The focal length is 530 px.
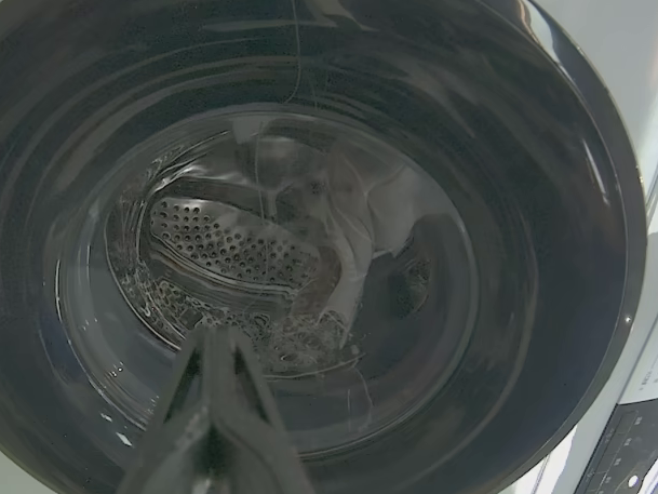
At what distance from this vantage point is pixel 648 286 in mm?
422

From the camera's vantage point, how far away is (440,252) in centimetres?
37.8

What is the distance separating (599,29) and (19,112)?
12.58 inches

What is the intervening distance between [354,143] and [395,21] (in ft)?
0.232

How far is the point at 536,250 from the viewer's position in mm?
356

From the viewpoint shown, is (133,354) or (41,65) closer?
(41,65)

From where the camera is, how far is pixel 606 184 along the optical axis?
0.321m

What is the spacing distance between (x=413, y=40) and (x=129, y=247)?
24.0 centimetres

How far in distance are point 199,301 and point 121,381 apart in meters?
0.096

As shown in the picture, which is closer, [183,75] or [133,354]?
[183,75]

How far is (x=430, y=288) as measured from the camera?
1.302 feet

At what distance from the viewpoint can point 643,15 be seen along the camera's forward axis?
33.0 cm

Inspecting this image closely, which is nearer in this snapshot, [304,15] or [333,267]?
[304,15]

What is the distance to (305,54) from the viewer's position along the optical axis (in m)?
0.302

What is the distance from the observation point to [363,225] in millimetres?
392

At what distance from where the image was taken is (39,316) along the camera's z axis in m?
0.360

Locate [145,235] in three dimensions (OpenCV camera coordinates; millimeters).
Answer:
(-142, -11, 403)

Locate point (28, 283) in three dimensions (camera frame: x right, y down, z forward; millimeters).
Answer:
(-213, 23, 347)

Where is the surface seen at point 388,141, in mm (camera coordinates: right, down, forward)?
(33, -60, 337)

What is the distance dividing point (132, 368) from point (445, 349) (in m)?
0.252

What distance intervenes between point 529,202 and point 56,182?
0.289m
